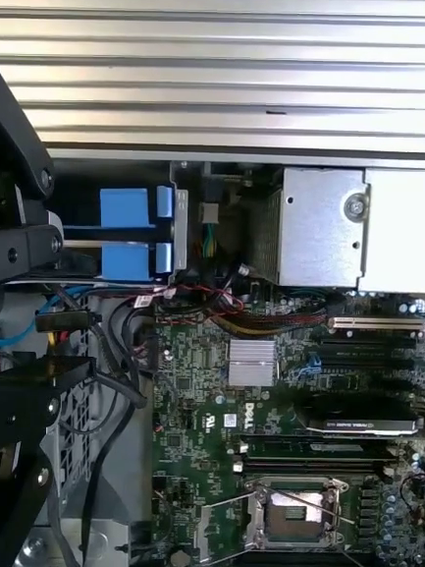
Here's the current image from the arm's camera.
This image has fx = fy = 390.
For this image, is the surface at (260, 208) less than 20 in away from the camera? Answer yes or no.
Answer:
Yes.
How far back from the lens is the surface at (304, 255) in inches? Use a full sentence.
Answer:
Relative to the camera, the surface at (304, 255) sits at a depth of 8.3 in.
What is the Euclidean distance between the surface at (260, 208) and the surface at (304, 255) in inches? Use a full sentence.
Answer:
From the surface at (260, 208) to the surface at (304, 255) it is 2.9 in.
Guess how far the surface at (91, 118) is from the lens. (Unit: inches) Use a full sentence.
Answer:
The photo places the surface at (91, 118) at a depth of 13.8 in.
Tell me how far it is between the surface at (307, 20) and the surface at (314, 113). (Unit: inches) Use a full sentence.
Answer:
The 3D distance between the surface at (307, 20) and the surface at (314, 113) comes to 3.2 in.
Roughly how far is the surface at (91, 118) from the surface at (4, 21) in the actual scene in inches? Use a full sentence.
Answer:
The real-world distance between the surface at (91, 118) and the surface at (4, 21) is approximately 4.3 in.
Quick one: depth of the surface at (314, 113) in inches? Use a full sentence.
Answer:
In camera coordinates, the surface at (314, 113) has a depth of 14.3 in.
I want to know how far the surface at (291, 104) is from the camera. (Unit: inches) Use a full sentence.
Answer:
The distance from the camera to the surface at (291, 104) is 14.2 in.
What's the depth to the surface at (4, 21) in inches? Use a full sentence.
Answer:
In camera coordinates, the surface at (4, 21) has a depth of 13.2 in.
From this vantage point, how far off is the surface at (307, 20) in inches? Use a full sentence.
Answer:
The photo places the surface at (307, 20) at a depth of 13.8 in.
